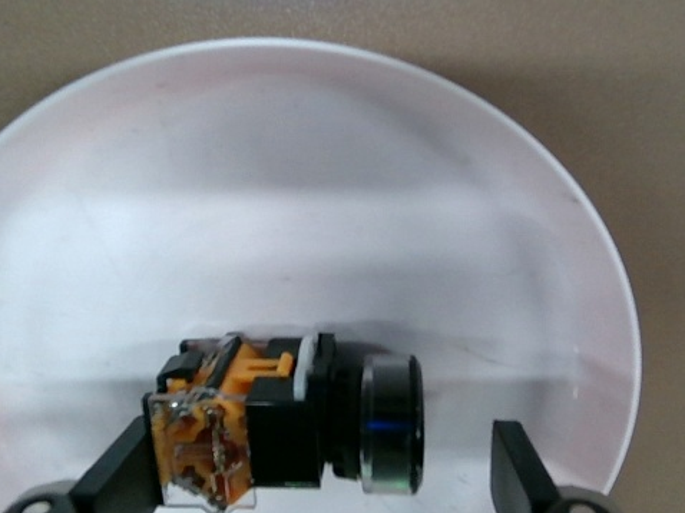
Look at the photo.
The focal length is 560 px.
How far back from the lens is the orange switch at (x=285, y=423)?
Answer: approx. 13.6 cm
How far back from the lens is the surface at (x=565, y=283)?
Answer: approx. 14.5 cm
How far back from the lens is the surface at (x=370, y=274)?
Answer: approx. 15.2 cm
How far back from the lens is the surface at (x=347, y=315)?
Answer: approx. 15.7 cm
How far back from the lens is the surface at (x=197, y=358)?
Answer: approx. 15.1 cm
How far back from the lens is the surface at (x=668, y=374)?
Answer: approx. 16.4 cm
